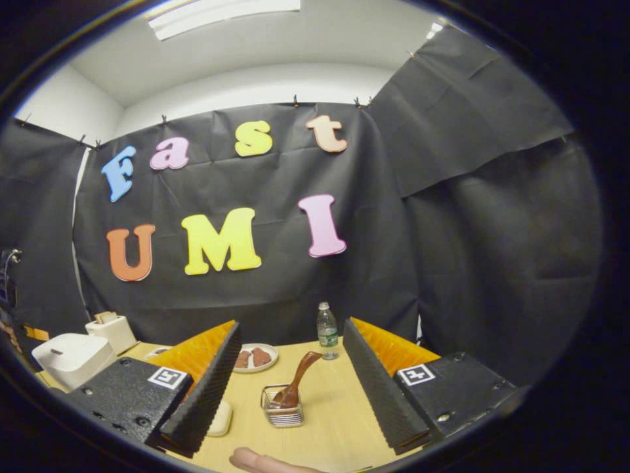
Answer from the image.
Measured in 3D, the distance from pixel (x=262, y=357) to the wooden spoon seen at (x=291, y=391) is 342 mm.
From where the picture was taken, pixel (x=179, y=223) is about 844 mm away.
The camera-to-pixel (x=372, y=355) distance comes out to 94 mm.
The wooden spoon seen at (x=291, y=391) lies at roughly 307 mm from the camera.
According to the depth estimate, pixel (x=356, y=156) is 1036 mm from the camera.
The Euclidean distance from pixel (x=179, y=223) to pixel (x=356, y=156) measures 972 mm.
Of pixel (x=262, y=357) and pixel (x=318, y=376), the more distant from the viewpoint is pixel (x=262, y=357).
